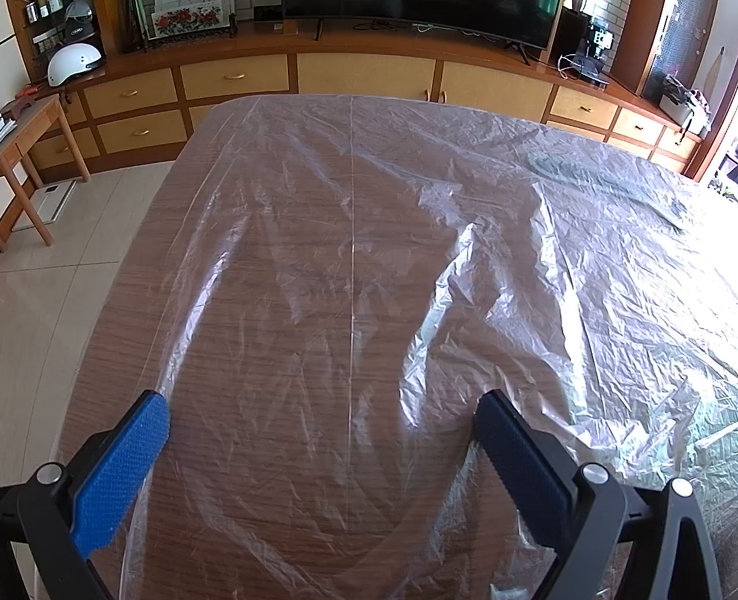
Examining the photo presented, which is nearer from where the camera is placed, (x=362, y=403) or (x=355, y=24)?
(x=362, y=403)

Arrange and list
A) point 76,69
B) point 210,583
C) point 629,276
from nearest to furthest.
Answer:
point 210,583 → point 629,276 → point 76,69

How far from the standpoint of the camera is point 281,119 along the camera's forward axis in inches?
7.94

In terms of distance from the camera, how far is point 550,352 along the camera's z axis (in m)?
0.128

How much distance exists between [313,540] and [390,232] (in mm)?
117

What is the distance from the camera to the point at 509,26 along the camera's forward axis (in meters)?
1.250

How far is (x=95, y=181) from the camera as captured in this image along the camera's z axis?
1.291 m

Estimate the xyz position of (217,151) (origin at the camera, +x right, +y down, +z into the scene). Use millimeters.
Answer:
(-80, -81, 177)

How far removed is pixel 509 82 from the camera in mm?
1312

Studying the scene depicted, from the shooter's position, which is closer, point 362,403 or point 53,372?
point 362,403

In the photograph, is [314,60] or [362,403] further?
[314,60]

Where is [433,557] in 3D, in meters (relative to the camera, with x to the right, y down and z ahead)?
(0.020, 0.071, 0.084)

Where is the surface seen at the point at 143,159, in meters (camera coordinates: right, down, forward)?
(-0.994, -0.642, 1.350)

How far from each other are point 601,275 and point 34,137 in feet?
5.471

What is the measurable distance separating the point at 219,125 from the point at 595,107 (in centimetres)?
193.7

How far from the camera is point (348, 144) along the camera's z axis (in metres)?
0.190

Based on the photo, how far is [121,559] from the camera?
0.225 ft

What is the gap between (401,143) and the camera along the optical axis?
0.196 m

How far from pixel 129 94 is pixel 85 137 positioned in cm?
33.1

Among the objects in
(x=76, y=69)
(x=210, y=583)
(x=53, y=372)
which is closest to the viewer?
(x=210, y=583)

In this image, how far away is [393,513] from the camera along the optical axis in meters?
0.091

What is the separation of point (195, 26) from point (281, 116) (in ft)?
5.053

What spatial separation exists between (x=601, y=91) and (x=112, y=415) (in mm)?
2078
